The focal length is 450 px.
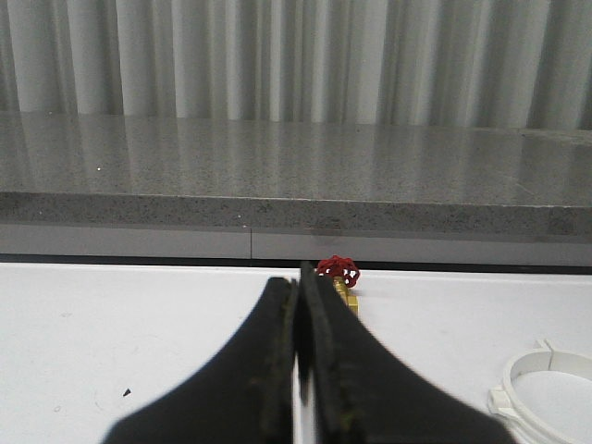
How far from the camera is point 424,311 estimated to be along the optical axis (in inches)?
19.96

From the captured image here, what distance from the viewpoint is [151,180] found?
0.622 m

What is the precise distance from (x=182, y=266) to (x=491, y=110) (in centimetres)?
89.9

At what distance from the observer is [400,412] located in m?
0.063

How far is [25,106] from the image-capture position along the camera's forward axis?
3.748ft

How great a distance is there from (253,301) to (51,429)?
0.230 m

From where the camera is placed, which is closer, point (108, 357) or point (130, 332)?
point (108, 357)

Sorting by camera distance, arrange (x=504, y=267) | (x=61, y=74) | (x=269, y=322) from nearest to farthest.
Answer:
(x=269, y=322) → (x=504, y=267) → (x=61, y=74)

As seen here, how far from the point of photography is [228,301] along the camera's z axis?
20.42 inches

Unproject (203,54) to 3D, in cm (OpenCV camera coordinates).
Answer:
(-22.7, -35.7, 110.2)

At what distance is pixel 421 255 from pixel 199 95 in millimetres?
747

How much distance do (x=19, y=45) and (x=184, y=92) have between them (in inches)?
15.94

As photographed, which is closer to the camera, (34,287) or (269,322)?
(269,322)

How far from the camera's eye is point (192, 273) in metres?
0.578

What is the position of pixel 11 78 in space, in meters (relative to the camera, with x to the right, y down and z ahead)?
(-0.711, -0.307, 1.139)

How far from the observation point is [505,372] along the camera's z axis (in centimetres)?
39.0

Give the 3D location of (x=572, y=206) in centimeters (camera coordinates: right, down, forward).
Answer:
(33.8, 0.6, 56.1)

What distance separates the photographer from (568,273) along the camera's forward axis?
1.973 ft

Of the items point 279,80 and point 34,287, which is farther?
point 279,80

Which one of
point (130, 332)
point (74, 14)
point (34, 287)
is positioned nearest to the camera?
point (130, 332)

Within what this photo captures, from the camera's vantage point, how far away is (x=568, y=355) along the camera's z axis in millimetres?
415

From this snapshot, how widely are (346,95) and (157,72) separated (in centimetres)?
47.1

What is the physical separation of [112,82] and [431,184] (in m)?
0.887
